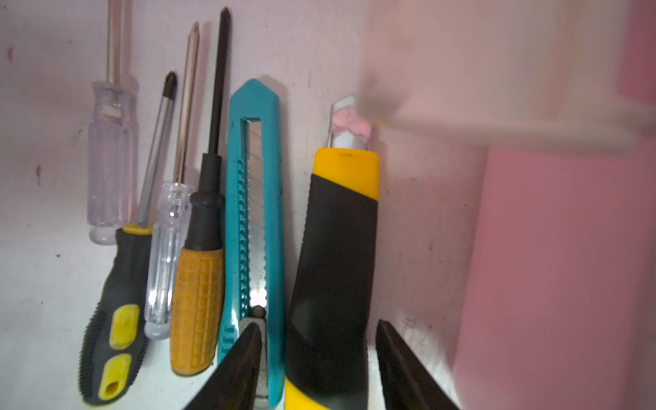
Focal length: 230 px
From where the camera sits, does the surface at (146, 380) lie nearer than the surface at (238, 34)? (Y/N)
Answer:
N
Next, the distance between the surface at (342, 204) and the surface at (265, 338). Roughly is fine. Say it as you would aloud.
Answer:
Three inches
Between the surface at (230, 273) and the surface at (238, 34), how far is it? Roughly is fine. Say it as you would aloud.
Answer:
Four inches
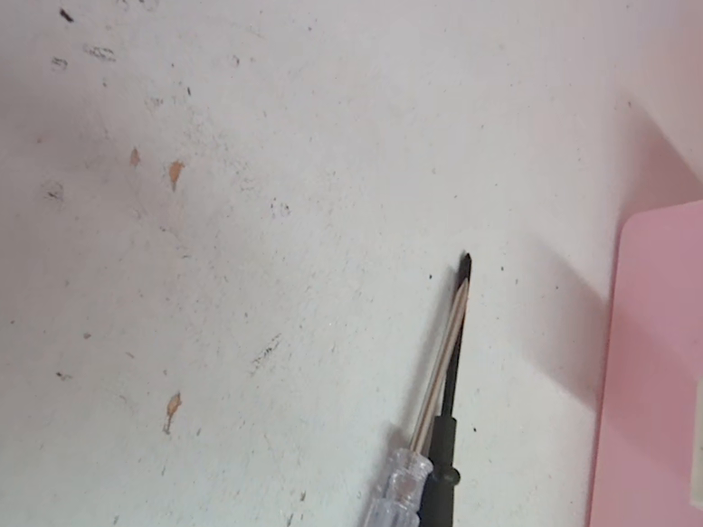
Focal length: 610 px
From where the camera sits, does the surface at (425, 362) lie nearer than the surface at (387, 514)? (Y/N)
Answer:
N
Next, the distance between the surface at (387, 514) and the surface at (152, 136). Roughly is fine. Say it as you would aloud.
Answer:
Five inches
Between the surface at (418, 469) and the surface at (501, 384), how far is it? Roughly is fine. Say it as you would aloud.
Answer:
Three inches
